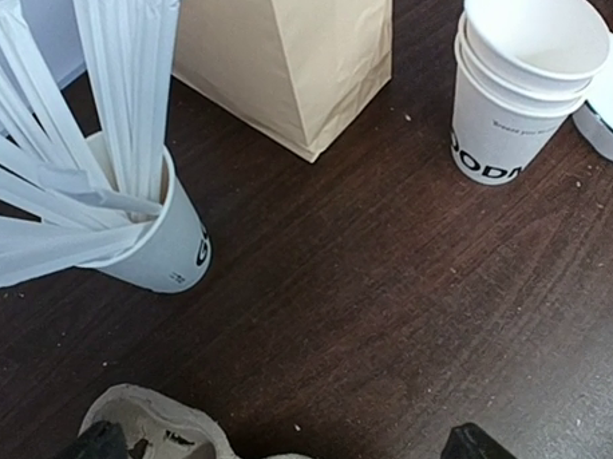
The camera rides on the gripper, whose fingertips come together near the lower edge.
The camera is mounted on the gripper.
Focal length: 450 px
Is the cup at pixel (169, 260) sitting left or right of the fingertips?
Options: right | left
left

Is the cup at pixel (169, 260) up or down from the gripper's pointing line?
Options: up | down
down

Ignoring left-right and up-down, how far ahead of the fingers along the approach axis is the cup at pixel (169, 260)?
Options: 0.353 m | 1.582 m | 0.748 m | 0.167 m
0.167 m

